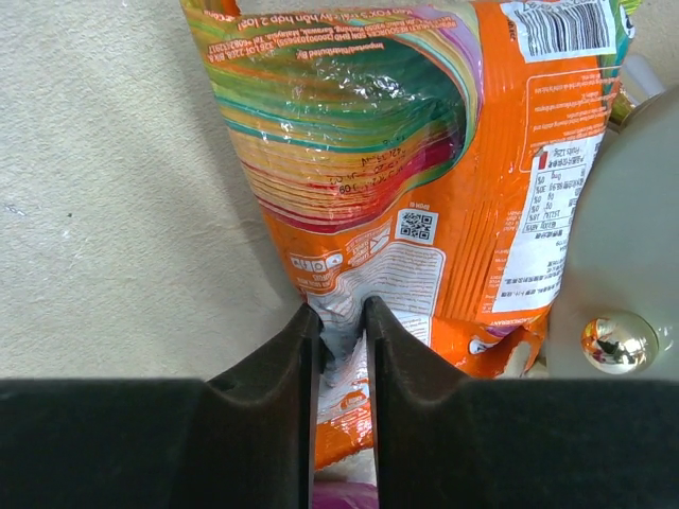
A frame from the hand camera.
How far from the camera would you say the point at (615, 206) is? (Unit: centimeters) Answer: 14.0 cm.
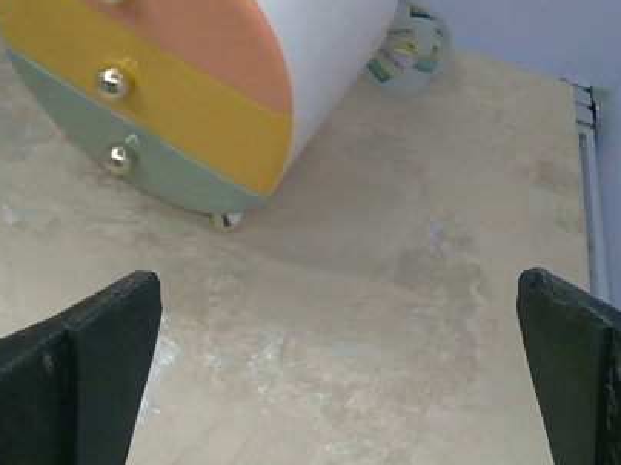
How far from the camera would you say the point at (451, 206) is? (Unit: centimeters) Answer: 55.6 cm.
